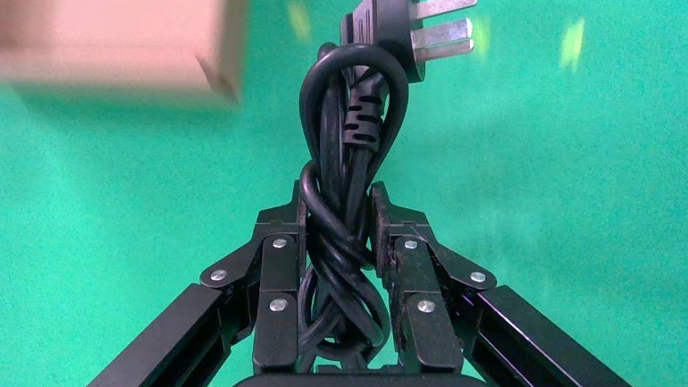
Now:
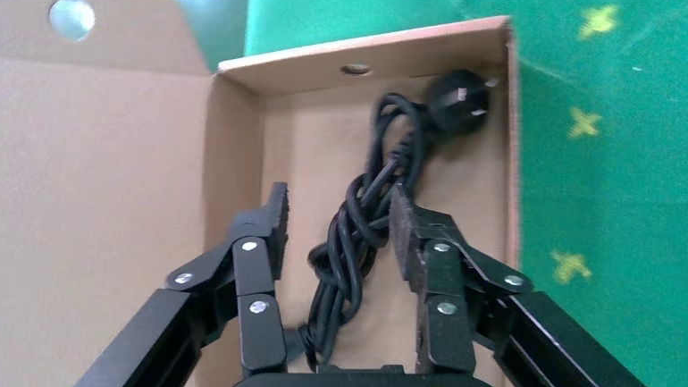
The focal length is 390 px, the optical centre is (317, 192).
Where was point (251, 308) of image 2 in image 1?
on the gripper
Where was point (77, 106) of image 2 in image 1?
out of view
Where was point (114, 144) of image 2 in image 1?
out of view
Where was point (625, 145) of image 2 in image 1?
out of view
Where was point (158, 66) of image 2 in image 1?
out of view
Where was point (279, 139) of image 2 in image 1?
out of view
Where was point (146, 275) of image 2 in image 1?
out of view
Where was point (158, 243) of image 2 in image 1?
out of view
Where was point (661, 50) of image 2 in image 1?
out of view
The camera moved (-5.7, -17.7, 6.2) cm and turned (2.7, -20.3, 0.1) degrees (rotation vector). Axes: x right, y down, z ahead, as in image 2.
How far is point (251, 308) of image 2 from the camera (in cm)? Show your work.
Same point in image 1: it moves with the camera, so can't triangulate
Estimated depth ≈ 9.4 cm
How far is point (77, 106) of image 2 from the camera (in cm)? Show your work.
Same point in image 1: out of view, so can't triangulate
Estimated depth ≈ 22.0 cm
